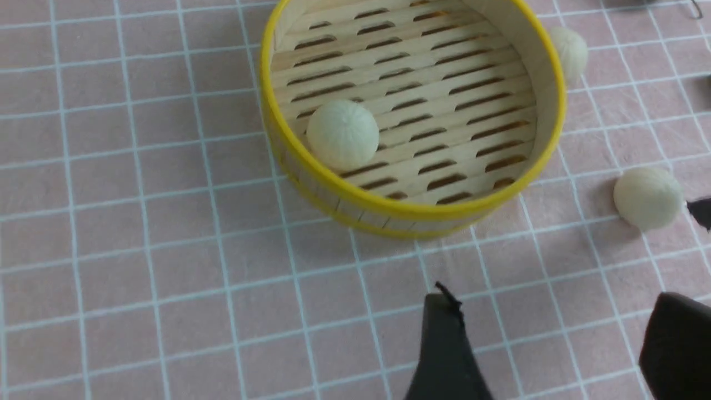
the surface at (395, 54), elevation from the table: 0.027 m
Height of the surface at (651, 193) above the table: 0.033 m
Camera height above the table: 0.366 m
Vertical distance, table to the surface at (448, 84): 0.033 m
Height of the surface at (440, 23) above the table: 0.031 m
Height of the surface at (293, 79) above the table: 0.038 m
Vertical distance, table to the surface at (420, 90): 0.029 m
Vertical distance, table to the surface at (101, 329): 0.000 m
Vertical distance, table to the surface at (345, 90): 0.031 m
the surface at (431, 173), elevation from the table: 0.033 m
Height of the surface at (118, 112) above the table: 0.000 m
